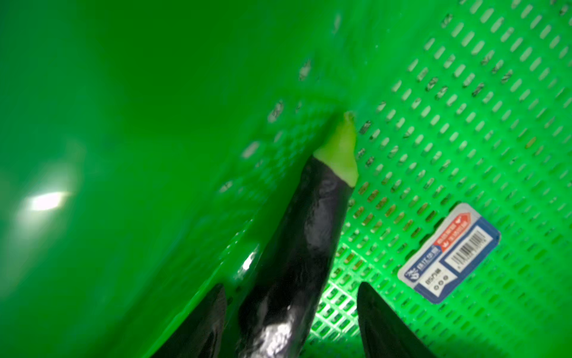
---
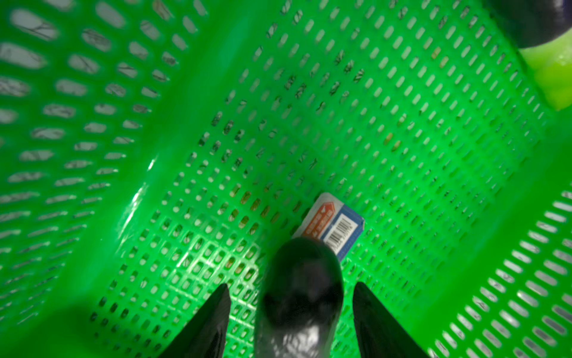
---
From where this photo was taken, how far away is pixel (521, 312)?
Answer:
about 11.7 centimetres
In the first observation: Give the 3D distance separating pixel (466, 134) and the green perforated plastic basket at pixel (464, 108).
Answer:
about 1.3 centimetres
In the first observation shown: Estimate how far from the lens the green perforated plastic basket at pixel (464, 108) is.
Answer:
about 10.4 centimetres
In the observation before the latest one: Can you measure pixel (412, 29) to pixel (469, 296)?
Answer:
about 14.9 centimetres
